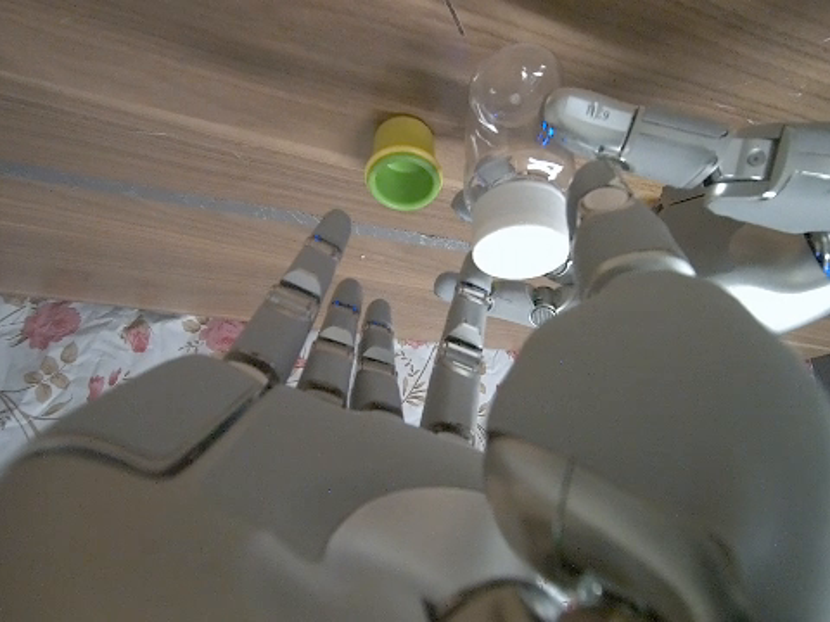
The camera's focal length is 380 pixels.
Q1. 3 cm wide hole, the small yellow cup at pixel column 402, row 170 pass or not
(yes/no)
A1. no

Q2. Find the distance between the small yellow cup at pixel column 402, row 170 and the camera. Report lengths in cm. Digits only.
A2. 26.9

